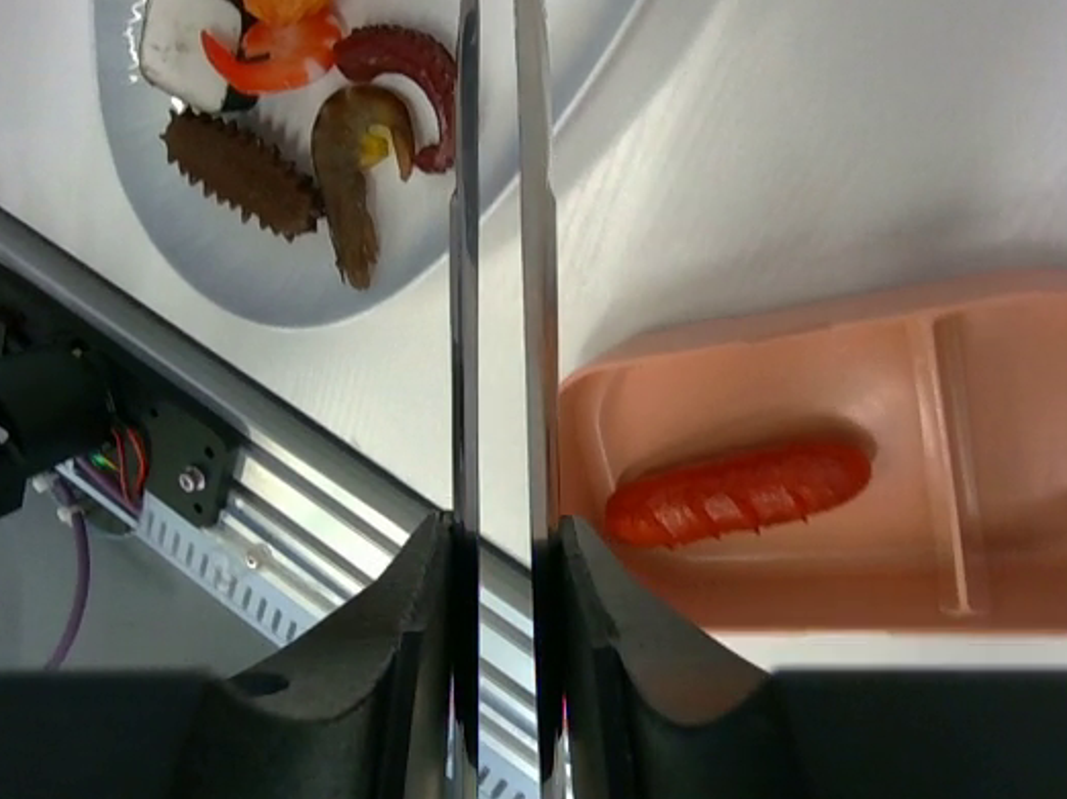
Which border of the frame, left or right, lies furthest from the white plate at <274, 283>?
Right
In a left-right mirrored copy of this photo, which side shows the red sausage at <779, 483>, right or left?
Left
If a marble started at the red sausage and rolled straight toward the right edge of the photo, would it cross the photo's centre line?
No
